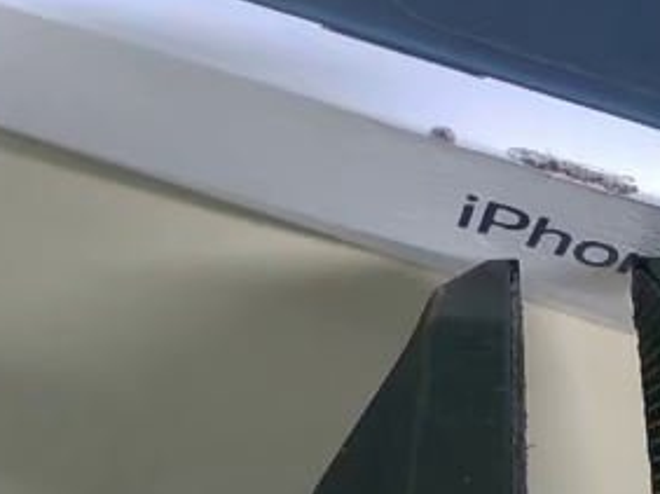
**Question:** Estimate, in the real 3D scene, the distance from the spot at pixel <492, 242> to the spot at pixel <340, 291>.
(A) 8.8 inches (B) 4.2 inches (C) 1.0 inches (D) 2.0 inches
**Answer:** C

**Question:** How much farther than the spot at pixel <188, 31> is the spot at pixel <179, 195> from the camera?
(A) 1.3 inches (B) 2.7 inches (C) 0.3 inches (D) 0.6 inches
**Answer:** A

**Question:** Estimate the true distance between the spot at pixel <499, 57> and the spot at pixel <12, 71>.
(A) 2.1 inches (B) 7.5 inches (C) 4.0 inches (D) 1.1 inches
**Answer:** A

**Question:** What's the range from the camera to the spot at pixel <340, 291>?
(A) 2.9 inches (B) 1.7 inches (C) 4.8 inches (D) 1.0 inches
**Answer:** C

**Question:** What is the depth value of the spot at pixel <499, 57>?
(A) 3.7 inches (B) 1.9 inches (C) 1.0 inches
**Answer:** A

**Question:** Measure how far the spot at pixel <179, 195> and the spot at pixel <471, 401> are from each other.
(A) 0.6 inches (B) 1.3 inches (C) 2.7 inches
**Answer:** C

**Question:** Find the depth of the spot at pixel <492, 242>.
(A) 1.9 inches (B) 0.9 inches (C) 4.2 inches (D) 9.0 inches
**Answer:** C

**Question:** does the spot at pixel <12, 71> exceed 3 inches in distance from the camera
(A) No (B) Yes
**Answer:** B

